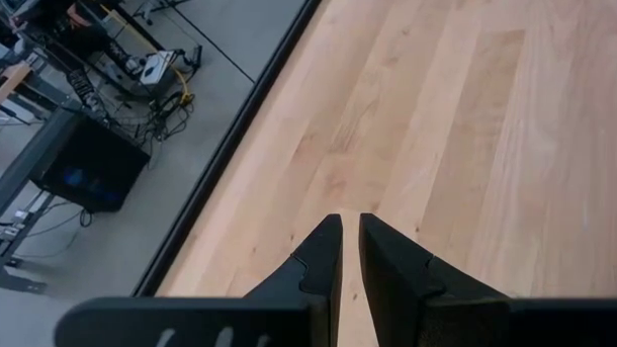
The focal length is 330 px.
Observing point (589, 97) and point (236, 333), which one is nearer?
point (236, 333)

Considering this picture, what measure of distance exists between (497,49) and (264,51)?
2.151 meters

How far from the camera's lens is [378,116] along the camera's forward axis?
394 mm

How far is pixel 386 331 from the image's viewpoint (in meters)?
0.076

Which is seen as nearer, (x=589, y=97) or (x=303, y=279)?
(x=303, y=279)

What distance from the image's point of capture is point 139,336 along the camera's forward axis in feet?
0.119

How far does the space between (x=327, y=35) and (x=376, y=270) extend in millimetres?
519

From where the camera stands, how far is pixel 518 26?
1.183 feet

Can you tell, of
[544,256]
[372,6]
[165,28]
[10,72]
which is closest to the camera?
[544,256]

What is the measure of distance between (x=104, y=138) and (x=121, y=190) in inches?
14.36

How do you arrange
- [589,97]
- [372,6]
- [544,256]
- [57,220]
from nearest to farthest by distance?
[544,256], [589,97], [372,6], [57,220]

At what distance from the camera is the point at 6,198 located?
1995mm

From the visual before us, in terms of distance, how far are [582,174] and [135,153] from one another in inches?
95.30

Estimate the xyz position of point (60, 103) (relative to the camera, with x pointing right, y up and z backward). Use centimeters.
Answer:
(-156.0, 43.9, -207.9)

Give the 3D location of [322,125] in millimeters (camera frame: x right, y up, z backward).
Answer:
(18, 63, -433)

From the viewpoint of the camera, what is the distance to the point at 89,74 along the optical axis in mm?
2679

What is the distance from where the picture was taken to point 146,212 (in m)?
2.037

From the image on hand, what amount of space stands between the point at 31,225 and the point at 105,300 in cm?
287.0

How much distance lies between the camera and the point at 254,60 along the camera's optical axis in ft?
7.654

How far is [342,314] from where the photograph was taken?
0.970 ft

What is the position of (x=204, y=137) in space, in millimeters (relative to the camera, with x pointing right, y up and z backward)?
(-673, 237, -2145)

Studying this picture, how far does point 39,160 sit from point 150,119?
2.359 feet

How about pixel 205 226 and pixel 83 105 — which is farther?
pixel 83 105
